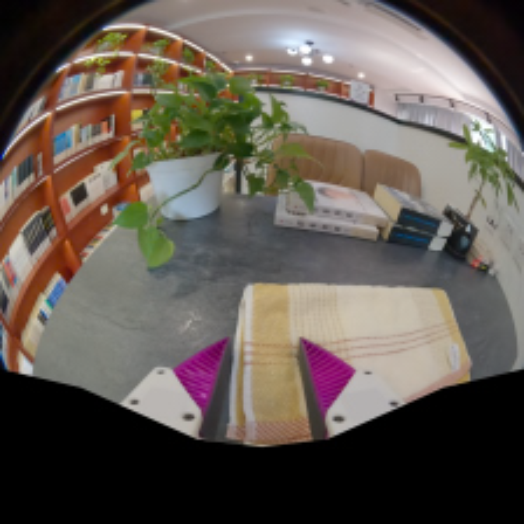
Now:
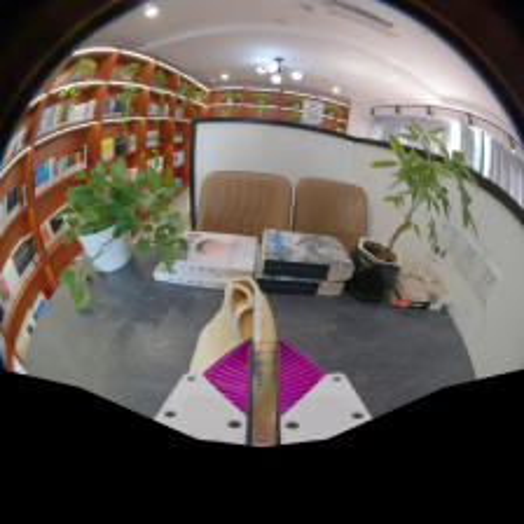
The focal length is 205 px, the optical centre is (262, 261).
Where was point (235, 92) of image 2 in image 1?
[259, 73]
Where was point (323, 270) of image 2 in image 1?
[436, 225]
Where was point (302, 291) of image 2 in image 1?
[420, 244]
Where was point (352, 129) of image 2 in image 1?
hidden
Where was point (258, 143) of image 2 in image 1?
[310, 115]
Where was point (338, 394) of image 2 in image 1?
on the gripper
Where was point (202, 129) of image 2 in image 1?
hidden
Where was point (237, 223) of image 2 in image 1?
hidden
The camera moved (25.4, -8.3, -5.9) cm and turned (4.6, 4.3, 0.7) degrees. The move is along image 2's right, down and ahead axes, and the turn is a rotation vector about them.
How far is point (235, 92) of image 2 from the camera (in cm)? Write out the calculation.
Same point in image 1: (259, 73)
Lens distortion: too large to triangulate
Depth by eye: about 335.8 cm
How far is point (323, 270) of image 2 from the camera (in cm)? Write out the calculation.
Same point in image 1: (436, 225)
Lens distortion: too large to triangulate
Depth by eye: about 43.9 cm
